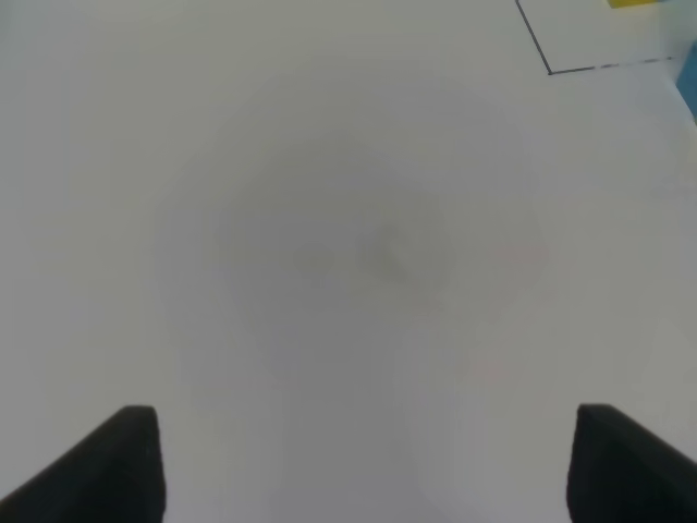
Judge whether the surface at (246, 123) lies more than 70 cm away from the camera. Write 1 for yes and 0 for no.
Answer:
0
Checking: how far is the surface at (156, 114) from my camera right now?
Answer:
50.8 cm
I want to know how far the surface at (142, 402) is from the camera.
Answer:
37.6 cm
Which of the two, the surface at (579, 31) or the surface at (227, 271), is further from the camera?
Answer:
the surface at (579, 31)
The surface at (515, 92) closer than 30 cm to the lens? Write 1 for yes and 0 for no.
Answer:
0
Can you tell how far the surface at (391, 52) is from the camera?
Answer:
53.3 cm
